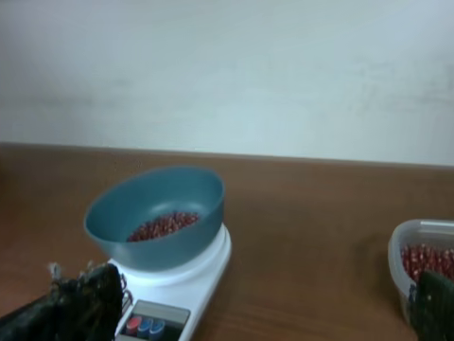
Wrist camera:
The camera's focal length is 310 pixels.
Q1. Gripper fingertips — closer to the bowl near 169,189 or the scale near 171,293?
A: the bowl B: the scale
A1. B: the scale

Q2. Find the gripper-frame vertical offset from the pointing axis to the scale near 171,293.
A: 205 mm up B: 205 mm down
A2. B: 205 mm down

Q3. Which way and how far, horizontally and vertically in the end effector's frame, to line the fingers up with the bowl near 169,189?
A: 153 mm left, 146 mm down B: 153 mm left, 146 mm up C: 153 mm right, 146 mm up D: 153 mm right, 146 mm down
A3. A: 153 mm left, 146 mm down

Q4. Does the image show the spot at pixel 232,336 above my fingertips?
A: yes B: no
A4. B: no

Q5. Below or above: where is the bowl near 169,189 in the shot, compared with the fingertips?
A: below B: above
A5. B: above

